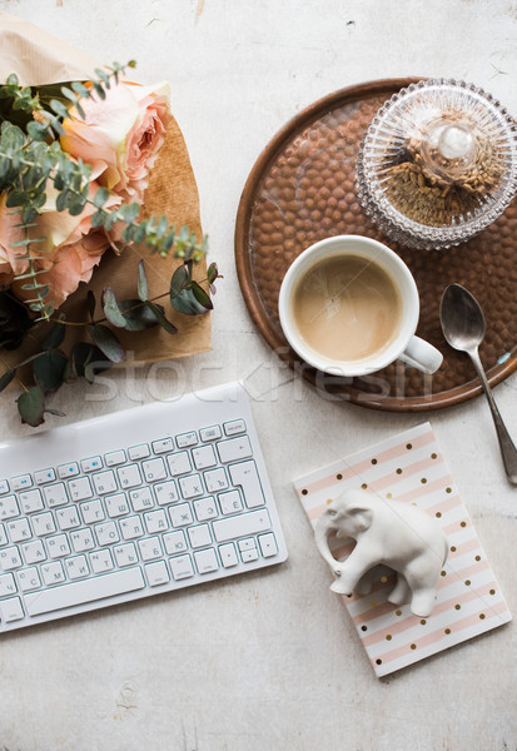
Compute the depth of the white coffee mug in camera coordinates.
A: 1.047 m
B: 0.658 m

B

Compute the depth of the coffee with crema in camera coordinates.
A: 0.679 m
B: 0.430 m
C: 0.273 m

A

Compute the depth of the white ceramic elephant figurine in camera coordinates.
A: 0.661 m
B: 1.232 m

A

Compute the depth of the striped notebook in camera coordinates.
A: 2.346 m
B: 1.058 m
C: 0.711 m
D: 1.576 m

C

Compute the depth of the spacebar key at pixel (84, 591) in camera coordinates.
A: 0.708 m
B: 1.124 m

A

